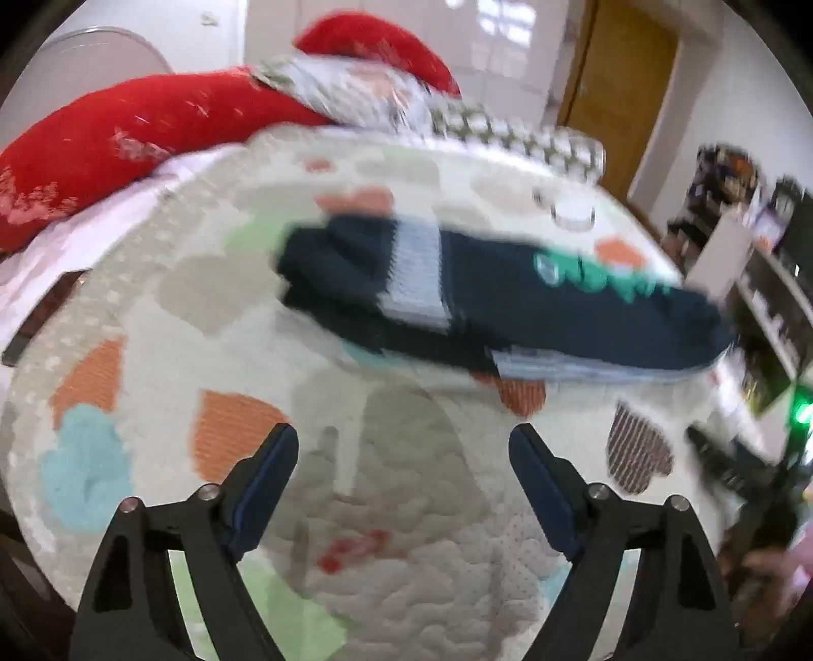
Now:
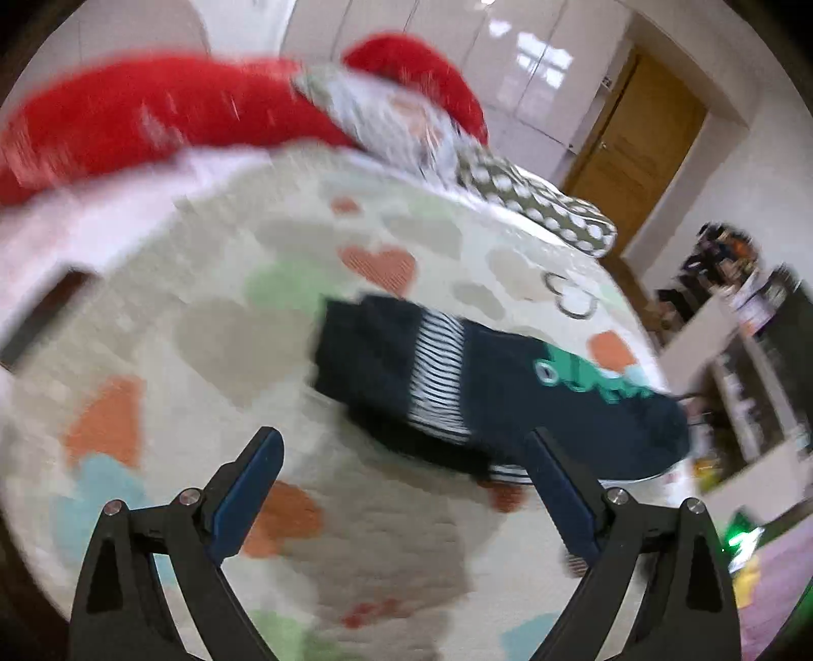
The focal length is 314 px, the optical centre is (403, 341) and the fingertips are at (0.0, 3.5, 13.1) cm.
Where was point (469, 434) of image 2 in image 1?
[457, 323]
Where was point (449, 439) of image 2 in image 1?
[435, 329]
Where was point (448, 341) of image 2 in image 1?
[426, 246]
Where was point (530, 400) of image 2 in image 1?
[530, 300]
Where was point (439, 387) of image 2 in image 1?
[418, 284]
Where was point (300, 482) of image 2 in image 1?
[269, 396]
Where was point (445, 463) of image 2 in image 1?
[435, 357]
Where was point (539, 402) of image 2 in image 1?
[542, 304]
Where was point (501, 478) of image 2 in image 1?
[504, 373]
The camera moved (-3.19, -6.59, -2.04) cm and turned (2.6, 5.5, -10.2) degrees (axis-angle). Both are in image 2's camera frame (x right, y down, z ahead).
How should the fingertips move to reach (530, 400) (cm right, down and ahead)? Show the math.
Match in image 1: (530, 300)
Lens distortion: too large to triangulate
Estimated depth ≈ 27.0 cm
Right of the camera ≈ 11.8 cm
Down from the camera ≈ 5.4 cm
From the fingertips = (right, down, depth) - fingertips = (11.8, 5.4, 27.0) - (0.0, 3.5, 13.1) = (11.8, 1.9, 13.9) cm
Between the fingers? no
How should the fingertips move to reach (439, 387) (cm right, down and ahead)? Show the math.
Match in image 1: (418, 284)
Lens distortion: small
Without the rotation = (418, 284) rotated by (-2.6, -5.5, 10.2) degrees = (397, 299)
Shift in y = 299 - 387 = -88 px
Pixels from centre = 299 - 341 = -42 px
Depth = (focal length × move down - pixels from centre × move ahead) / shift = (314 × (-6.59) - (-42) × (-2.04)) / (-88) = (-2069.26 - 85.68) / (-88) = -2154.94 / (-88) = 24.5 cm
Right of the camera = (x - centre x) × depth / focal length = (439 - 403) × 24.5 / 314 = 2.8 cm
Down from the camera = (y - centre y) × depth / focal length = (387 - 341) × 24.5 / 314 = 3.6 cm
From the fingertips = (right, down, depth) - fingertips = (2.8, 3.6, 24.5) - (0.0, 3.5, 13.1) = (2.8, 0.1, 11.4) cm
Between the fingers? no
